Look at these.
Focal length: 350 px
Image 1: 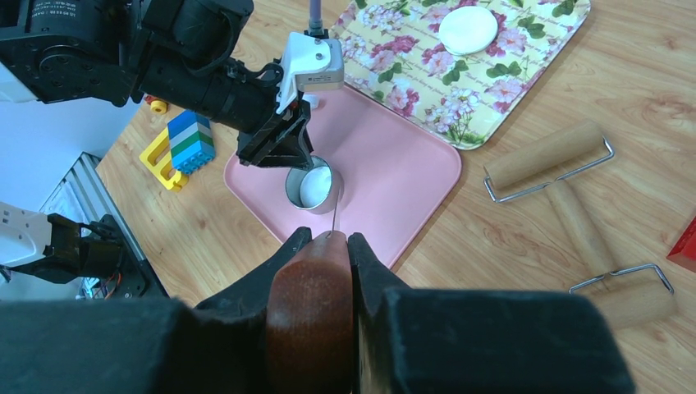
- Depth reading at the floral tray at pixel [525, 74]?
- 0.394 meters
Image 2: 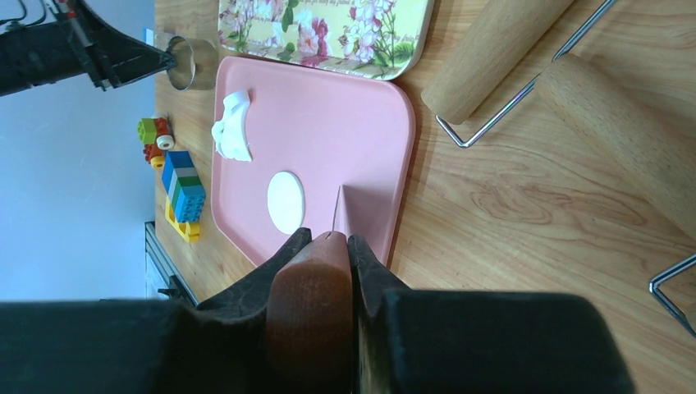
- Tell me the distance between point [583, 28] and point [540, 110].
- 0.041 meters
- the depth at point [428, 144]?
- 0.232 meters
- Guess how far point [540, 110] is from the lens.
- 0.180 meters
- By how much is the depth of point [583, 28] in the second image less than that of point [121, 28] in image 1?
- 0.122 meters
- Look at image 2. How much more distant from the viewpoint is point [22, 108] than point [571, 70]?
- 0.466 meters
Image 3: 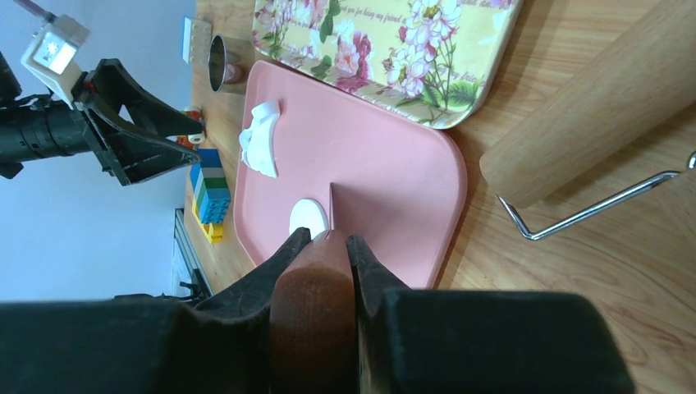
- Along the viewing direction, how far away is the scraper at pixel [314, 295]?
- 0.081 meters
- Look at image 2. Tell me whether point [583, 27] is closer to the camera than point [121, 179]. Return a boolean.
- true
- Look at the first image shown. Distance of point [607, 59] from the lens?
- 0.364 meters
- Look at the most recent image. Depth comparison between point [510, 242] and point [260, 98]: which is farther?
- point [260, 98]
